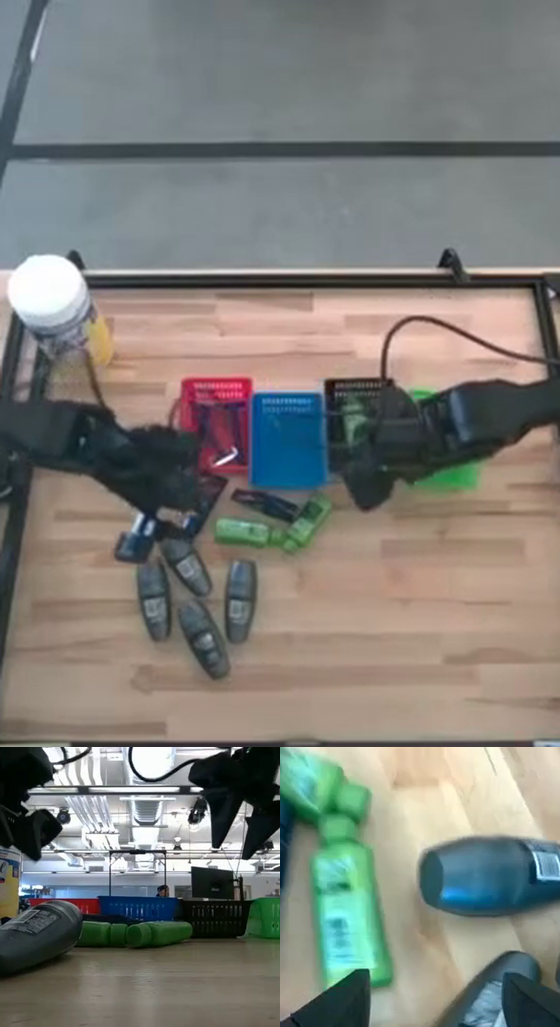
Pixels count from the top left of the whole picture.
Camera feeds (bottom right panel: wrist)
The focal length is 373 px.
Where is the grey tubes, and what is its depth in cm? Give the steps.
Location: (504, 878)
Edge pixels: (508, 836), (508, 914)
Span in pixels = 914 − 836 = 78 px
True span ≈ 4.3 cm
Depth = focal length × true span ÷ span in pixels = 373 × 4.3 ÷ 78 = 20.6 cm
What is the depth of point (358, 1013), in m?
0.088
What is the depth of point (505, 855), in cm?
19.9
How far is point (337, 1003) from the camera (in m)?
0.082
